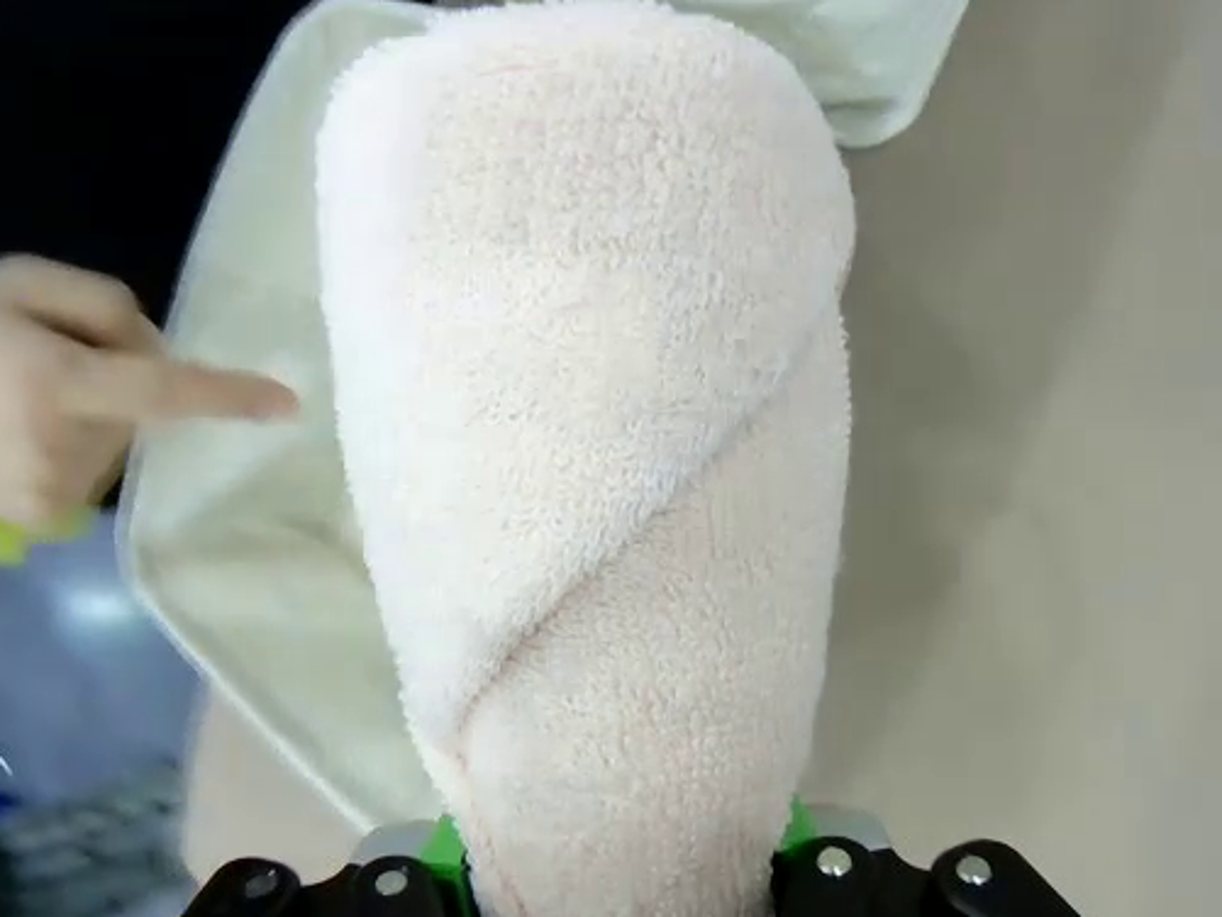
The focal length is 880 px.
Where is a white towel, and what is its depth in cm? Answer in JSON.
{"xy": [586, 218], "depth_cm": 8.2}
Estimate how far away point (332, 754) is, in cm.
32.0
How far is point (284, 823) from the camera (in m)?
0.530
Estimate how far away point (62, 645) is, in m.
2.183
